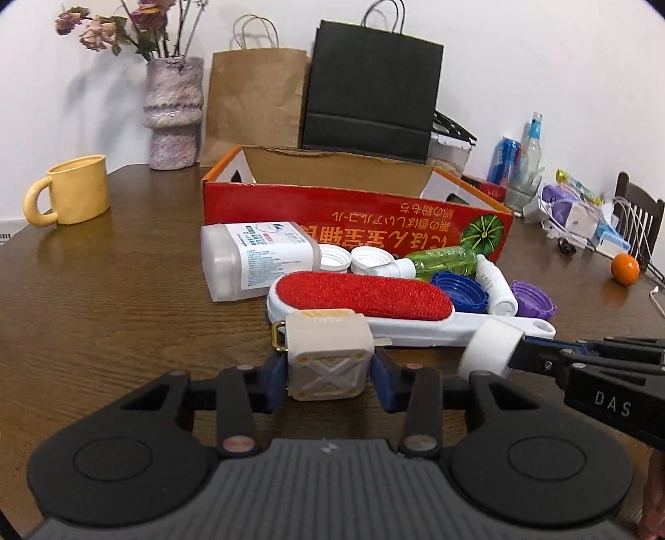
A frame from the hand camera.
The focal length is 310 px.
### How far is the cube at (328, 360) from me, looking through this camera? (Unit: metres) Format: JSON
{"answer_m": 0.139}

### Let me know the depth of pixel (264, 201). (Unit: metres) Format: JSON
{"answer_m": 0.260}

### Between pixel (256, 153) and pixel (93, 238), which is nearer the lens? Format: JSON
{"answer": "pixel (93, 238)"}

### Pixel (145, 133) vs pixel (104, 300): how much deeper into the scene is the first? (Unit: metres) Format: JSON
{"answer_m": 0.393}

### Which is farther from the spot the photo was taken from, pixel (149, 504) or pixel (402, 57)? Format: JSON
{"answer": "pixel (402, 57)"}

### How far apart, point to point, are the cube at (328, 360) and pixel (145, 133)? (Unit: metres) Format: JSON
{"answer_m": 0.744}

